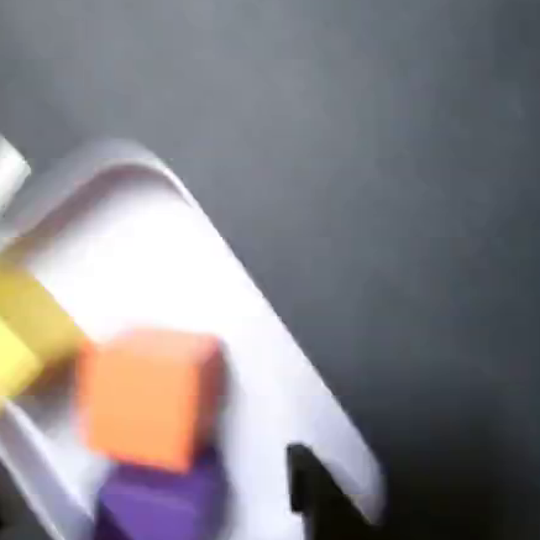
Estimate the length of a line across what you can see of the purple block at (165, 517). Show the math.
True size: about 2.7 cm
Endpoints: (118, 526), (220, 508)
Apparent size = sqrt((220 - 118)^2 + (526 - 508)^2) = 104 px
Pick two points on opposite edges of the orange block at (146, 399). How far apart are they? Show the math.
True size: about 3.4 cm
Endpoints: (138, 464), (156, 329)
Apparent size = sqrt((156 - 138)^2 + (464 - 329)^2) = 136 px
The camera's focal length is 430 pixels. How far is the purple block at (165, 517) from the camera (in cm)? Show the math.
Depth = focal length * true size / apparent size = 430 * 2.7 / 104 = 11.2 cm
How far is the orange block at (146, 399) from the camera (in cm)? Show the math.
Depth = focal length * true size / apparent size = 430 * 3.4 / 136 = 10.8 cm
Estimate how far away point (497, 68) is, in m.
0.10
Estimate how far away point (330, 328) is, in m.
0.12
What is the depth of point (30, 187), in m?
0.13
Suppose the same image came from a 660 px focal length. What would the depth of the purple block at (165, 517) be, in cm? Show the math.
Depth = focal length * true size / apparent size = 660 * 2.7 / 104 = 17.1 cm
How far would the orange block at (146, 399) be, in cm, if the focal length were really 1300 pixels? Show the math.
Depth = focal length * true size / apparent size = 1300 * 3.4 / 136 = 32.5 cm
